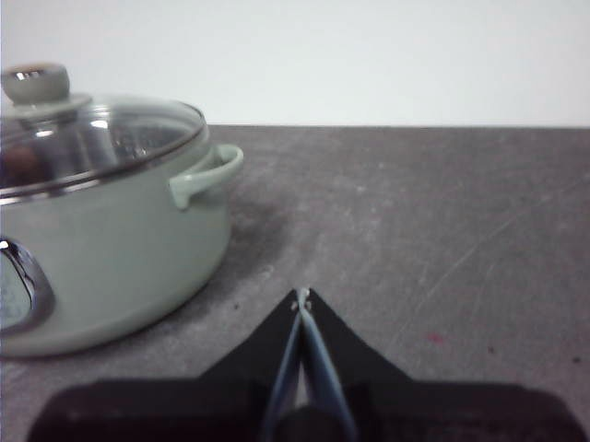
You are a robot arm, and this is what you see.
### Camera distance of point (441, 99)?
The depth is 72.5 cm.

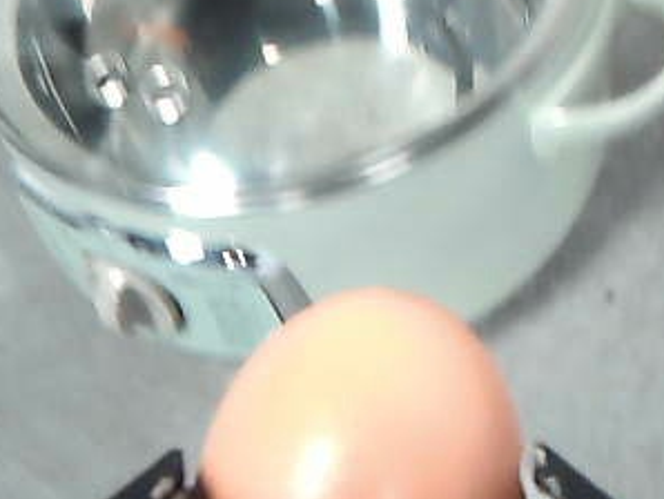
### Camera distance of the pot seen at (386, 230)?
The depth is 32.7 cm.

